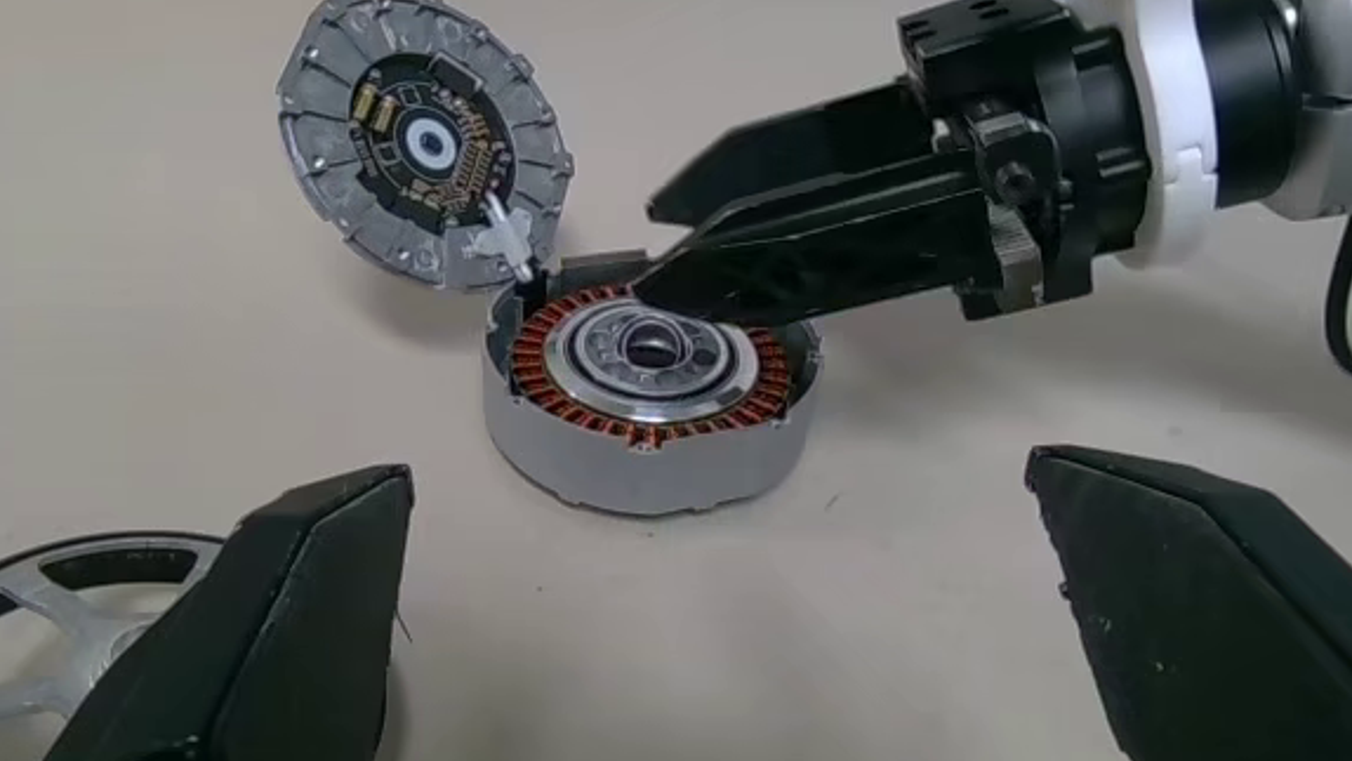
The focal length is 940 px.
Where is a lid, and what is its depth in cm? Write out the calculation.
Pixel: (420, 133)
Edge pixels: (294, 54), (555, 228)
Size in the image = sqrt((555 - 294)^2 + (228 - 54)^2) = 314 px
Real size ≈ 8.2 cm
Distance from the camera = focal length * real size / size in the image = 940 * 8.2 / 314 = 24.5 cm
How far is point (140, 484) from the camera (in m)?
0.21
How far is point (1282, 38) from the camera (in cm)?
17.5
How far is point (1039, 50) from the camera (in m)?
0.18
